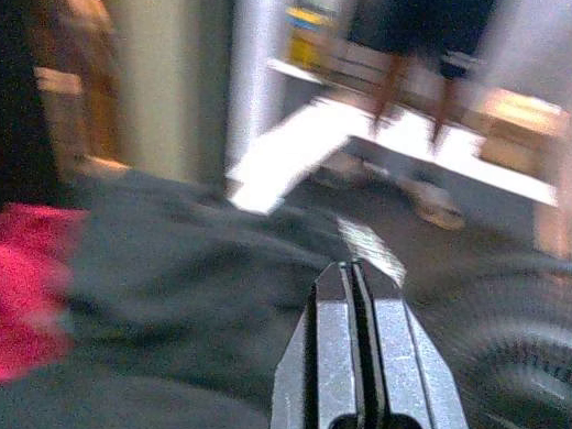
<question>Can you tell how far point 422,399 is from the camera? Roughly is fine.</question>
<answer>approximately 7 cm</answer>
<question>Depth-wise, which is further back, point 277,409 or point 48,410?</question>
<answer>point 48,410</answer>
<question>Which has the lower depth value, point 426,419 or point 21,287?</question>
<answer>point 426,419</answer>
